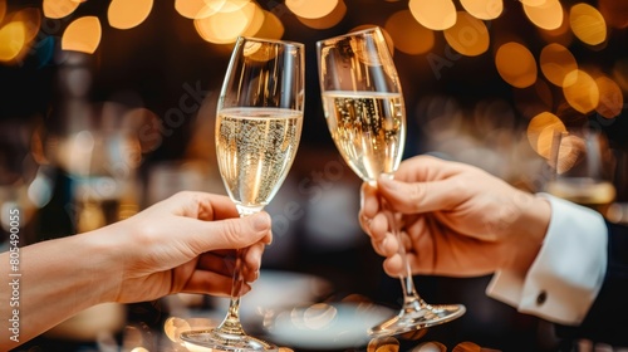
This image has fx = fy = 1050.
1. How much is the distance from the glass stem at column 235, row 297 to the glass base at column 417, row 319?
137 millimeters.
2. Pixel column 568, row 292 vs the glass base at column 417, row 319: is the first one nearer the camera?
No.
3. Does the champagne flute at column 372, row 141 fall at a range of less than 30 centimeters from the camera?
No.
